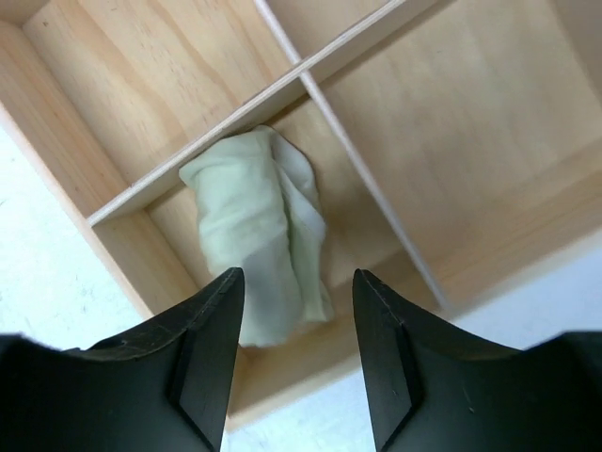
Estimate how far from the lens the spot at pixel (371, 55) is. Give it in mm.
171
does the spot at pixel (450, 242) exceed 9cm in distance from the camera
yes
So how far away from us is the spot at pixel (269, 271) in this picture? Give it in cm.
15.8
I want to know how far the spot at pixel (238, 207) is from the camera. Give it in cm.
15.4
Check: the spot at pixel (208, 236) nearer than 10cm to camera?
no
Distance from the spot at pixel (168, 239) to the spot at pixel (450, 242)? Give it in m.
0.146
